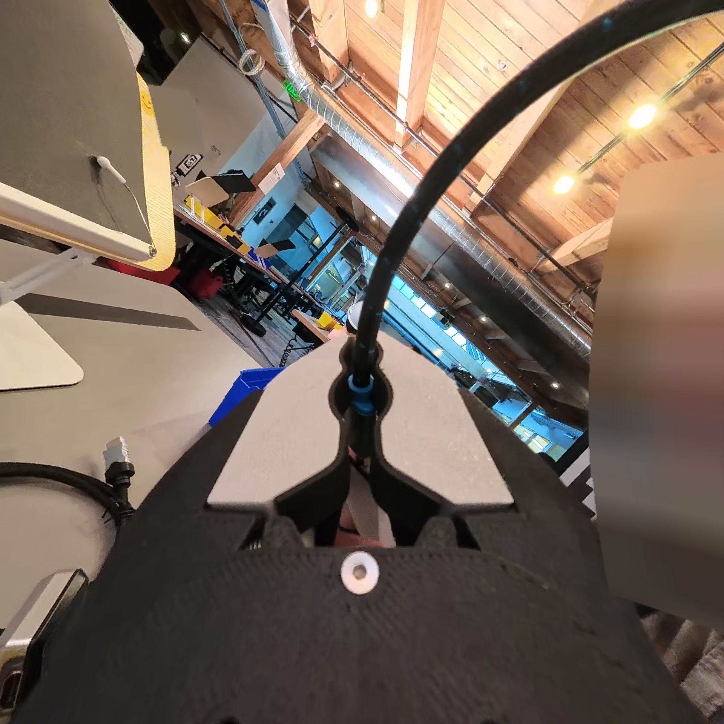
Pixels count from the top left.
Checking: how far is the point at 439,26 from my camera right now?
2.73 meters
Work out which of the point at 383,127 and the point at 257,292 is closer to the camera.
the point at 383,127
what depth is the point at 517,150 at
2.76 meters
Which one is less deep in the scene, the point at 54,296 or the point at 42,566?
the point at 42,566
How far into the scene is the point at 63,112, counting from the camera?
0.28 meters
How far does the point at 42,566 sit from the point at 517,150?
3.67 meters
